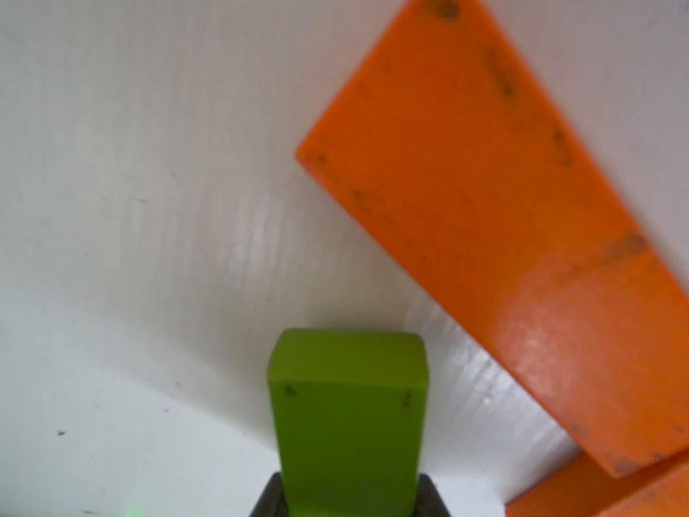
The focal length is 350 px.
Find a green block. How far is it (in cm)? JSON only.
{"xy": [347, 380], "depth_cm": 6.5}
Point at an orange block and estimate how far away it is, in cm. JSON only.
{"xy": [444, 151], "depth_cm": 5.0}
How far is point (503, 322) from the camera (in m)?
0.062
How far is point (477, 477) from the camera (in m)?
0.099
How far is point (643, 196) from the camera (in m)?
0.061
